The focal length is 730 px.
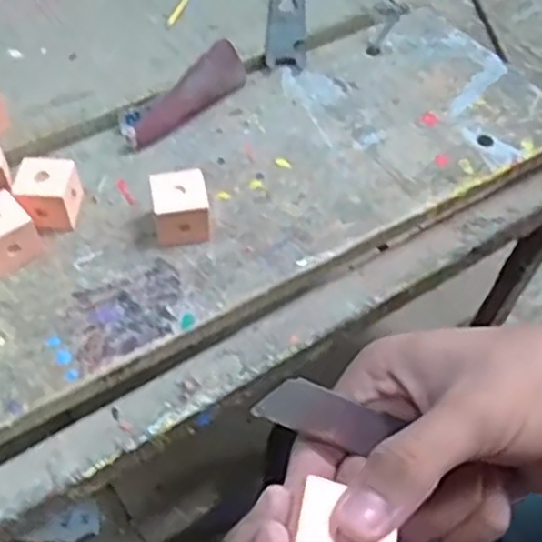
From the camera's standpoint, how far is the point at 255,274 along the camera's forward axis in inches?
17.04

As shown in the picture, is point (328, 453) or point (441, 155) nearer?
point (328, 453)

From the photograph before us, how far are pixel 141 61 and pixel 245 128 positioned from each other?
10.6cm

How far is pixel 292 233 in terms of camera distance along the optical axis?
45.5 cm

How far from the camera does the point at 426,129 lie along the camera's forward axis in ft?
1.682

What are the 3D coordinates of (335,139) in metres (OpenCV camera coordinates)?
(0.044, -0.090, 0.505)

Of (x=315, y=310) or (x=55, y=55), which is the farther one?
(x=55, y=55)

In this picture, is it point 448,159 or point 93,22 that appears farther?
point 93,22

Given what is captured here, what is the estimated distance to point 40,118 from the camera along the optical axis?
1.653 ft

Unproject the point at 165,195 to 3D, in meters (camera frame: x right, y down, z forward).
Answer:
(-0.062, -0.044, 0.428)

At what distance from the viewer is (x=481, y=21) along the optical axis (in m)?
1.748

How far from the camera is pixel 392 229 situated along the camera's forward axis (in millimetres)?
461

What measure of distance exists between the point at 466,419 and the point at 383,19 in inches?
18.05

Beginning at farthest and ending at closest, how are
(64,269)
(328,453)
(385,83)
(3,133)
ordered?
1. (385,83)
2. (3,133)
3. (64,269)
4. (328,453)

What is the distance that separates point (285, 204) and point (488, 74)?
0.201 metres

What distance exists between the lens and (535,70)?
1.687m

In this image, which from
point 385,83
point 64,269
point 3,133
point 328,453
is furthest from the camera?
point 385,83

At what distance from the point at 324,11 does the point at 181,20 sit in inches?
4.49

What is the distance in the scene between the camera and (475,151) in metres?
0.499

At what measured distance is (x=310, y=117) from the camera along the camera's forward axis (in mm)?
515

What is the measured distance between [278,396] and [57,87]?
356 millimetres

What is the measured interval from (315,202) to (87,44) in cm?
23.2

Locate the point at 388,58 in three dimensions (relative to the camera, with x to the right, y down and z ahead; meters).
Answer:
(0.090, -0.162, 0.563)
